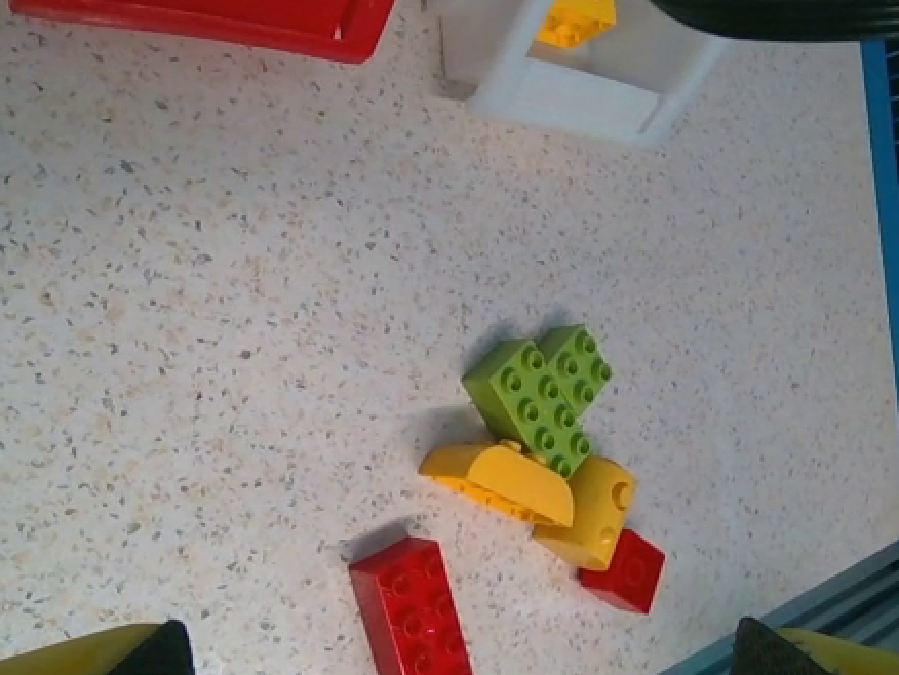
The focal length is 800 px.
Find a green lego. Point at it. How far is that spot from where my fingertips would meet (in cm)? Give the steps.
Where the fingertips would meet: pixel (462, 667), depth ≈ 9.3 cm
Green lego: pixel (514, 386), depth ≈ 34.3 cm
Forward = object depth - fingertip depth = 34.3 - 9.3 = 25.0 cm
Right of the fingertips ≈ 2.6 cm
Down from the fingertips ≈ -2.9 cm
Distance = √(forward² + right² + down²) = √(25.0² + 2.6² + (-2.9)²) = 25.3 cm
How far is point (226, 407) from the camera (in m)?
0.283
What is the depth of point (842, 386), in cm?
57.2
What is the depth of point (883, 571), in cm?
63.9
